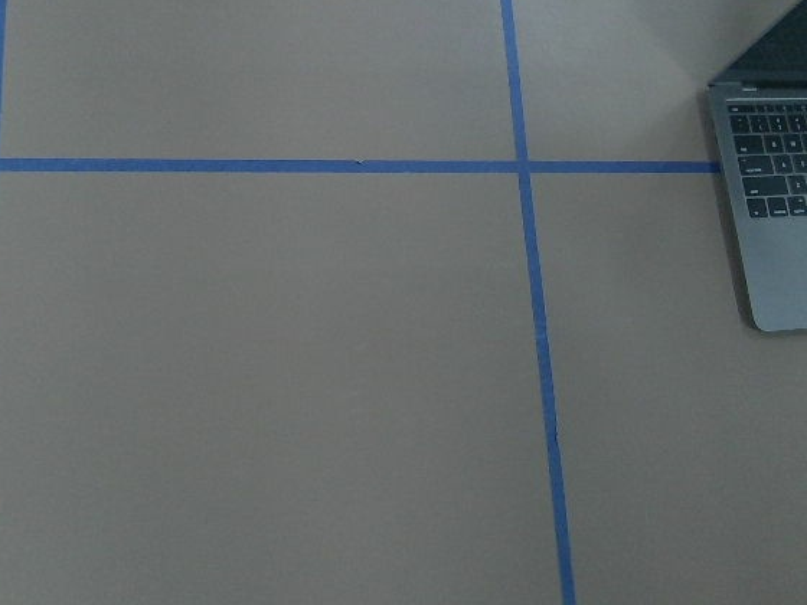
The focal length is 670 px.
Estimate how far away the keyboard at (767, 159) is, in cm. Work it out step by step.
Physical size ≈ 10.3 cm
Edge pixels: (767, 104), (767, 218)
Size in the image = 218 − 104 = 114 px
Depth = focal length × physical size / size in the image = 670 × 10.3 / 114 = 60.5 cm
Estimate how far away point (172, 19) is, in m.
0.519
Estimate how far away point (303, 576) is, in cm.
45.5
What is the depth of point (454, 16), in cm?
55.6
